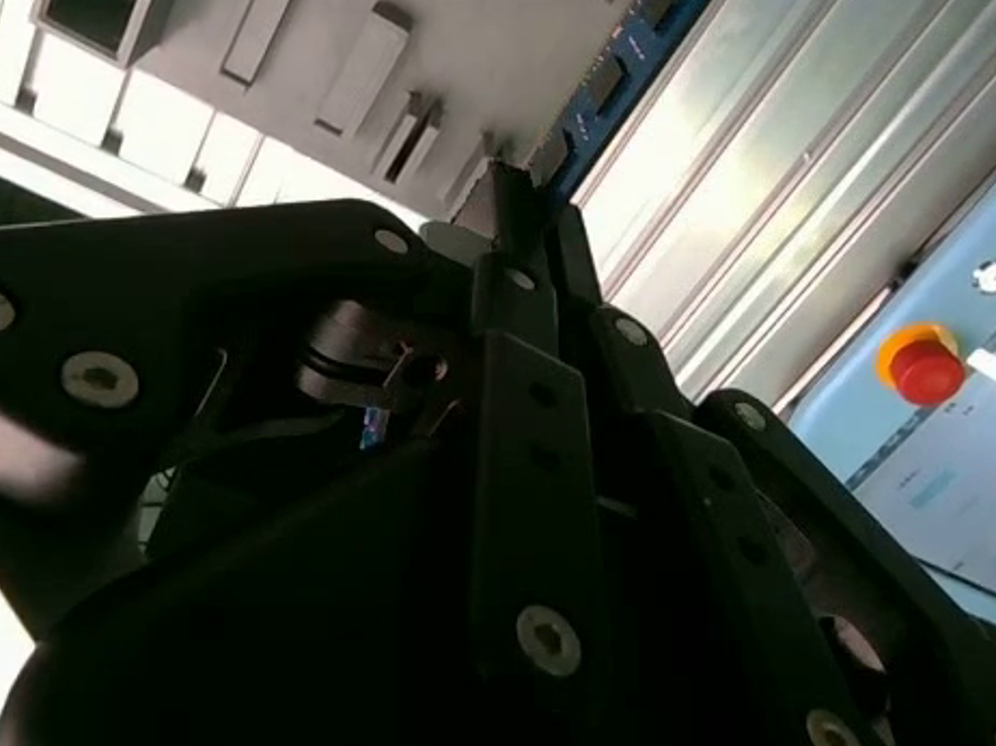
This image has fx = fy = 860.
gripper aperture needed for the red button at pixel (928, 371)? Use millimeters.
Close to 29 mm.
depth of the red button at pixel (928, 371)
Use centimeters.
Maybe 37.4 cm.
